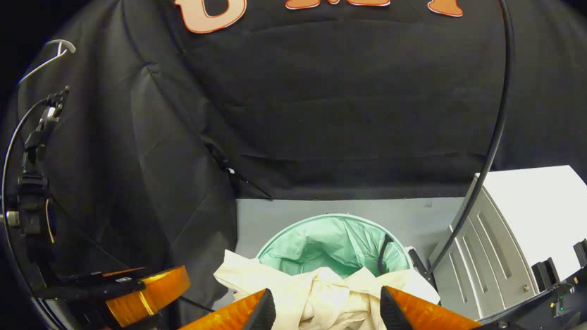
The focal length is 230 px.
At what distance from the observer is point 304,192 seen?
138.0cm

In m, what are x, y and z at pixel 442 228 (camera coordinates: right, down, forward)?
(0.836, 0.386, 1.011)

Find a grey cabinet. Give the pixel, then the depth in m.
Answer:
(490, 256), 0.356 m

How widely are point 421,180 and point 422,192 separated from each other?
113 mm

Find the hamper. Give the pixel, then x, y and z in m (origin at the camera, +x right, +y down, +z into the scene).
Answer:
(328, 242), at (0.105, 0.269, 0.646)

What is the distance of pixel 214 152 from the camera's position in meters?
1.275

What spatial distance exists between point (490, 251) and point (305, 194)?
1.111 meters

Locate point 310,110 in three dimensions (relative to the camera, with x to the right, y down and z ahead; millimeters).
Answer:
(69, -275, 965)

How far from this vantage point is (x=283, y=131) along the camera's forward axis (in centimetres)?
107.8

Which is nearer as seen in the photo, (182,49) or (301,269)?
(301,269)

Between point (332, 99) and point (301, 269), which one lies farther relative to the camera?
point (332, 99)

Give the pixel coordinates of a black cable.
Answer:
[502,109]

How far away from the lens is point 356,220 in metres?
0.576

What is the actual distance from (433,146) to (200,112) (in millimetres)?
1197

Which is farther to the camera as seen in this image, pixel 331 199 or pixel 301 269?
pixel 331 199

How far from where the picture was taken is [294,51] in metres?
0.783

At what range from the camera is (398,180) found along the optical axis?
1.166 meters

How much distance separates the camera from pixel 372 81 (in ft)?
2.669

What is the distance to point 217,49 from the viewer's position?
2.637 feet

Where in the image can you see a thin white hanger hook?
(69, 46)

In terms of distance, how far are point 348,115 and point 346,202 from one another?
661mm
